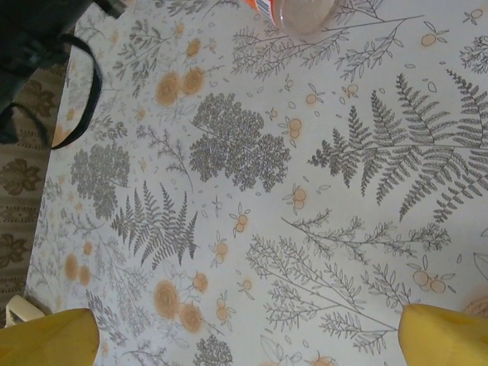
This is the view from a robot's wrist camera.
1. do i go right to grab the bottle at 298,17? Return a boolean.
true
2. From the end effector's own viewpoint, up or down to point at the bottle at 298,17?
Up, as the camera sees it.
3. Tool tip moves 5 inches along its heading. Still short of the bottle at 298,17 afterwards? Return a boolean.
true
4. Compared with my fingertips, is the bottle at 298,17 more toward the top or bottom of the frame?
The bottle at 298,17 is nearer the top of the frame than the fingertips.
